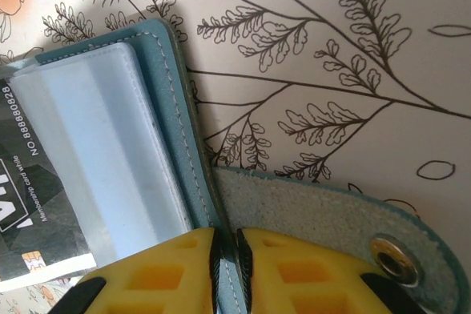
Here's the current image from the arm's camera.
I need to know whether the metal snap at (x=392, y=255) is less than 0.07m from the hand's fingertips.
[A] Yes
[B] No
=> [A]
